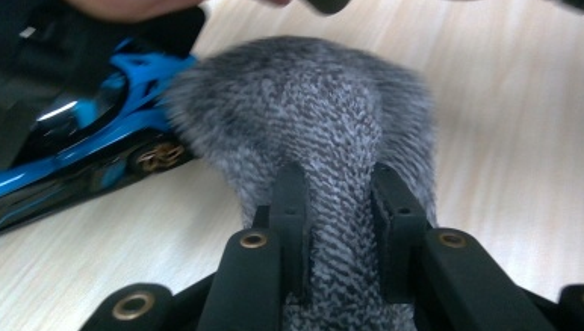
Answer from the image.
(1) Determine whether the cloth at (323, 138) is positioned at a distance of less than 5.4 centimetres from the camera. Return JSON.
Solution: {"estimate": false}
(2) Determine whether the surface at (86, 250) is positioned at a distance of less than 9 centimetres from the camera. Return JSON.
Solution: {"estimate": false}
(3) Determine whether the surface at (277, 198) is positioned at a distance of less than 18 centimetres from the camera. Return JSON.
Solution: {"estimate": true}
